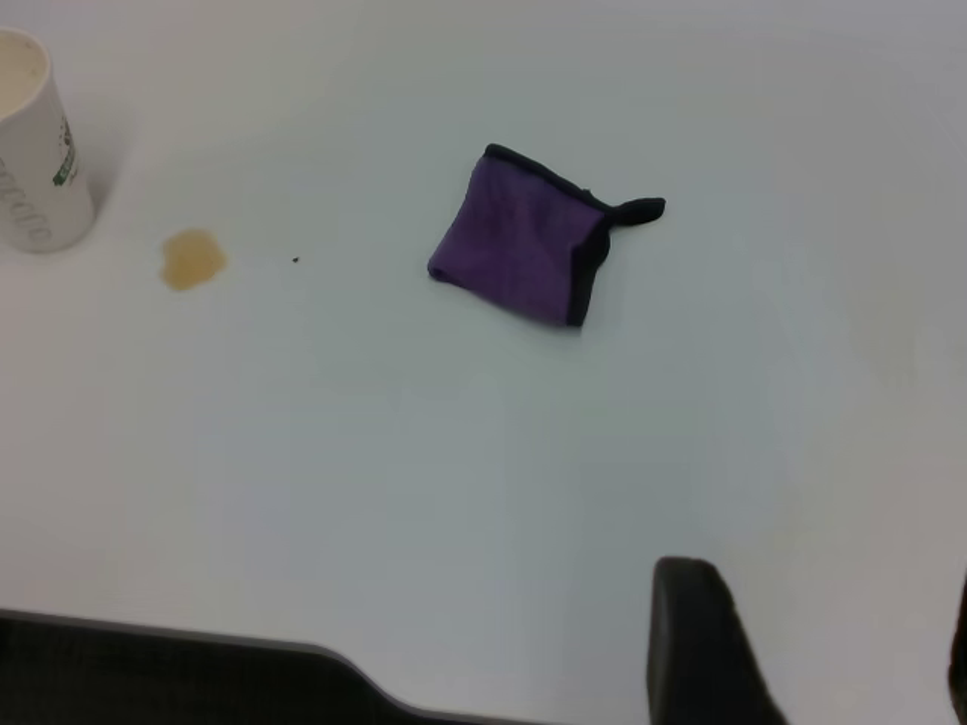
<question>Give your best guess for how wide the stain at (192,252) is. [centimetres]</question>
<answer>I'd put it at 3.9 centimetres.</answer>
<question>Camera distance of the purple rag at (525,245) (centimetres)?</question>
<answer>Looks like 59.4 centimetres.</answer>
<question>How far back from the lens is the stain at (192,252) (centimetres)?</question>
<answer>Around 59.8 centimetres.</answer>
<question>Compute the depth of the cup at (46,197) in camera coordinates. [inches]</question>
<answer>The depth is 21.9 inches.</answer>
